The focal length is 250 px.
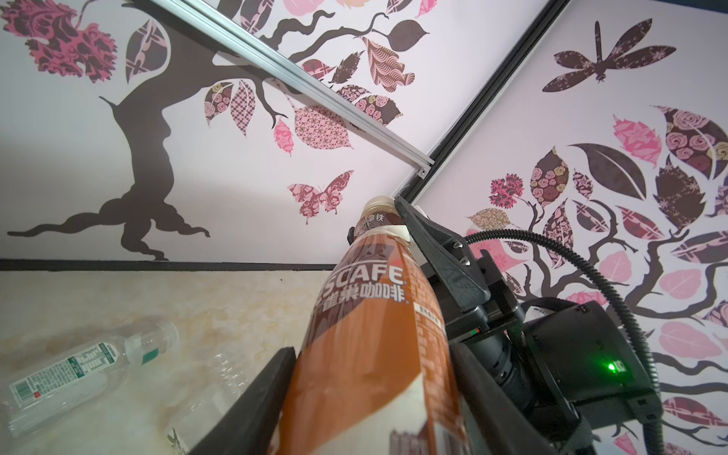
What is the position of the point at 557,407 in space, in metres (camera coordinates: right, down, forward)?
(0.145, 0.137, 0.195)

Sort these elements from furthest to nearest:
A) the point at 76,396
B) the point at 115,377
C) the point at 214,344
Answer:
the point at 214,344 → the point at 115,377 → the point at 76,396

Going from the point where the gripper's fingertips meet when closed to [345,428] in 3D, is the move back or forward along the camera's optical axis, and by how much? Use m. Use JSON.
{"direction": "back", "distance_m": 0.037}

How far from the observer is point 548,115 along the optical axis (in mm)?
617

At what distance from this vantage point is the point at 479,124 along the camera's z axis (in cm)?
72.4

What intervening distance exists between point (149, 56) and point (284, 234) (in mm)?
430

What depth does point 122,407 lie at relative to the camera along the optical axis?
0.33 metres

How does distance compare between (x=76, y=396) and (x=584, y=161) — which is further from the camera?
(x=584, y=161)

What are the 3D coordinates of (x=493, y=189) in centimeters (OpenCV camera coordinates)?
(33.4, -6.7, 67.4)

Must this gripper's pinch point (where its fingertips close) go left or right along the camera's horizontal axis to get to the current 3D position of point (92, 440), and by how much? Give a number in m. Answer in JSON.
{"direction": "left", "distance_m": 0.316}

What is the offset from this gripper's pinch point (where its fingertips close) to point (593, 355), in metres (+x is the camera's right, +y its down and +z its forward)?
(0.156, 0.039, 0.081)

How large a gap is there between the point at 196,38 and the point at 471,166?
655mm

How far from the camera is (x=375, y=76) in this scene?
0.52 m

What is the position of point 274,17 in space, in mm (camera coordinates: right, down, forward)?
(-139, -276, 376)

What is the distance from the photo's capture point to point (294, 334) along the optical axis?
556 millimetres

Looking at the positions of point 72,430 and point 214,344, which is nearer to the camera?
point 72,430

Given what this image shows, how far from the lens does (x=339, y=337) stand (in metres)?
0.07

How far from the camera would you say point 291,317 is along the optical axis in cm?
58.6

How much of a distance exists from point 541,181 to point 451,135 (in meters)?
0.27

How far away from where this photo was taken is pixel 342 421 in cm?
5.9

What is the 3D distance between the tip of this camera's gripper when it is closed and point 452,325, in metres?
0.09

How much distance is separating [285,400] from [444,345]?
5.3 centimetres

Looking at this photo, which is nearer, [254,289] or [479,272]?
[479,272]

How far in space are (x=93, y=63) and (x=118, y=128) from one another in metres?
0.08

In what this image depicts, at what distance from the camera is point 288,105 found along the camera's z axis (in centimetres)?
47.5

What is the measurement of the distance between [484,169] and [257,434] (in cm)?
74.2

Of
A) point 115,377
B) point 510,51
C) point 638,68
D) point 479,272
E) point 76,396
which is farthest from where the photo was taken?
point 510,51
